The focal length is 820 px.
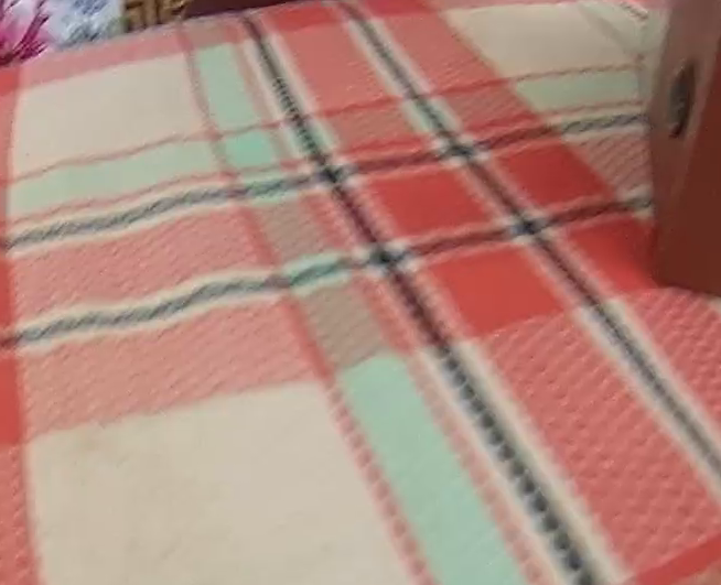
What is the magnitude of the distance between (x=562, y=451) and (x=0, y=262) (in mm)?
173

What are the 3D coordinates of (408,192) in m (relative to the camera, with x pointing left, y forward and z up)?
(-0.016, 0.269, 0.033)

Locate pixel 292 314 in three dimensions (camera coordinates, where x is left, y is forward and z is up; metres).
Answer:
(0.018, 0.221, -0.006)

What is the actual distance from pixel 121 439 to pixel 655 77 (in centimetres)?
23.2

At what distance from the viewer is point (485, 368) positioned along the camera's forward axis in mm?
207

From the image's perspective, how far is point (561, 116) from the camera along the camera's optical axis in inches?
12.16

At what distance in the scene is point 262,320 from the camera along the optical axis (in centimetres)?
21.9

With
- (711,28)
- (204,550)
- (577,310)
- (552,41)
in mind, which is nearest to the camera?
(204,550)

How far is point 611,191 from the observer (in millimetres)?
273

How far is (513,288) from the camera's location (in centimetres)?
23.2

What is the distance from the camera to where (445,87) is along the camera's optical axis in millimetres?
323

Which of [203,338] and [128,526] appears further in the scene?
[203,338]

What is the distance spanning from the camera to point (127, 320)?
220mm

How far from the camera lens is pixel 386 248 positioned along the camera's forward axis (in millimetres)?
246

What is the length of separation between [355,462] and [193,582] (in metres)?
0.046

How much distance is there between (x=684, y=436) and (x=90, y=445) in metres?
0.143

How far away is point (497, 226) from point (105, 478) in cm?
14.2

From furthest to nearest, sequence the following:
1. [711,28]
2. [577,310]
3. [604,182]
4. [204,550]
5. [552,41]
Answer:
[552,41], [604,182], [577,310], [711,28], [204,550]

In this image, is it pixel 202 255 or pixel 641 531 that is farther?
pixel 202 255

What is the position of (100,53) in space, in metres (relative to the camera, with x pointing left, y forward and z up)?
(0.115, 0.356, 0.113)

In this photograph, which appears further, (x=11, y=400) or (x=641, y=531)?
(x=11, y=400)

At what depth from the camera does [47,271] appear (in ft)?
0.774

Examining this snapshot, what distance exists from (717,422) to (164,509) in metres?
0.136
